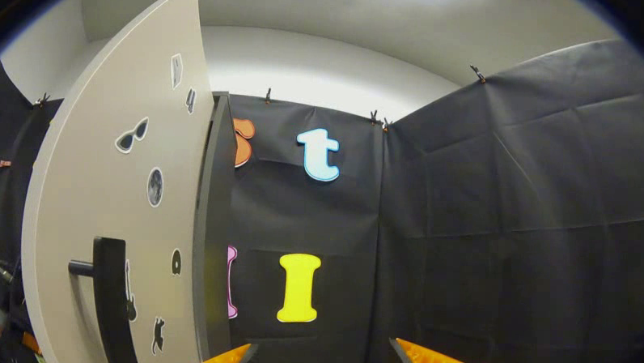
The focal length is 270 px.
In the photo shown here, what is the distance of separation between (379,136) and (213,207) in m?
1.00

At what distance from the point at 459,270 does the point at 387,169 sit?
0.62 meters

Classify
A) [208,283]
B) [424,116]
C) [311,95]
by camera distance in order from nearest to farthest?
[208,283]
[424,116]
[311,95]

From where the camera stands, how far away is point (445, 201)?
2.671 feet

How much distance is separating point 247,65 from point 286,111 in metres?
0.40

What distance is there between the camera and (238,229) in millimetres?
893

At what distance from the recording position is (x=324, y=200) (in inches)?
41.45

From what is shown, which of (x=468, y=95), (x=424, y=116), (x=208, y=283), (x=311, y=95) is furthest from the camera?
(x=311, y=95)

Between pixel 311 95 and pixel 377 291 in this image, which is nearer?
pixel 377 291

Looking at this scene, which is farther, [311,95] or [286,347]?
[311,95]

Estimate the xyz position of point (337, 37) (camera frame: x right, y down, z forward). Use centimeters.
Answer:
(10.4, -109.8, 148.4)

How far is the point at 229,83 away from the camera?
109.1 cm

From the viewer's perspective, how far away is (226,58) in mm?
1134

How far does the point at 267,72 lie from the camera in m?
1.20

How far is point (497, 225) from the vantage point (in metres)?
0.60

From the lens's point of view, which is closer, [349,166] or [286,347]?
[286,347]

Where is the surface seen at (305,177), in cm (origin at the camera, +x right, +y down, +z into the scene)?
(-6.7, -1.8, 105.0)

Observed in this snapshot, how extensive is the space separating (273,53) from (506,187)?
129.3 cm

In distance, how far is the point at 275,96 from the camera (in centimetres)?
116.2

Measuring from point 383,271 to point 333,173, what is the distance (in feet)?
1.69

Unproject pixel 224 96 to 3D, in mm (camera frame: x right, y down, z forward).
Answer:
(-197, -209, 489)

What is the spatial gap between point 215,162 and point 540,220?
76.0 cm

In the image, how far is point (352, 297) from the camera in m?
0.97
